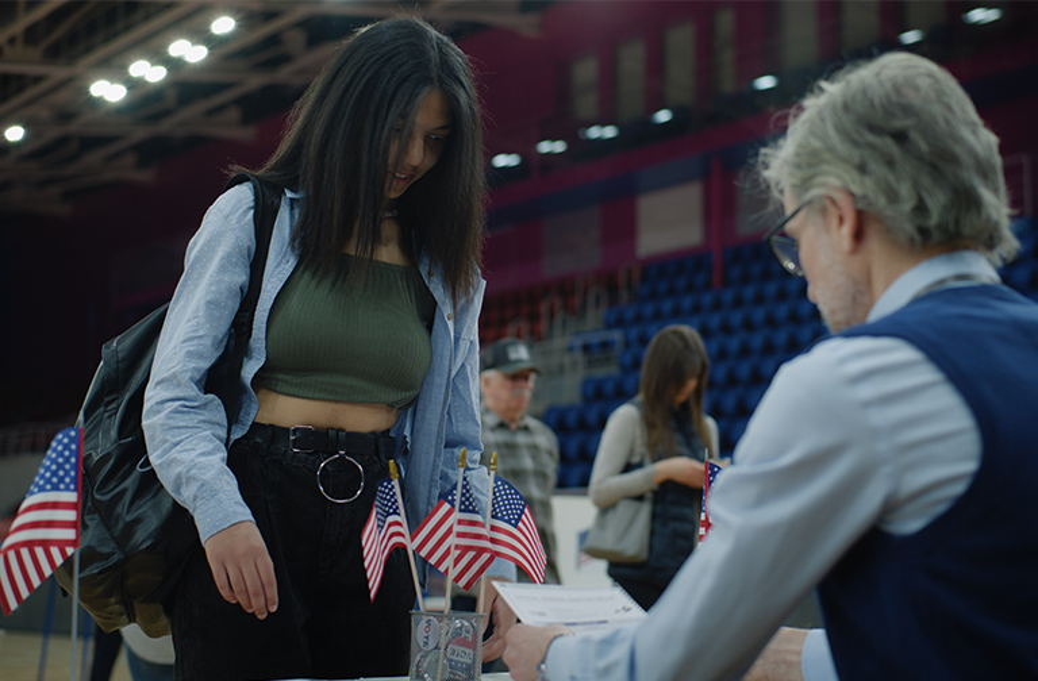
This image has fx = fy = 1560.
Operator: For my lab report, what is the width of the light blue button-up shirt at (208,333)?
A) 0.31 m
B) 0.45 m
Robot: B
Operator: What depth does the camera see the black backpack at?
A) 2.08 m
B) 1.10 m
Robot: A
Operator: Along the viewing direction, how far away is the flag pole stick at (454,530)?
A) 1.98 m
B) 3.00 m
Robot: A
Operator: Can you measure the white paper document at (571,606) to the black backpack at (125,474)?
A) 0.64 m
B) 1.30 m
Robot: A
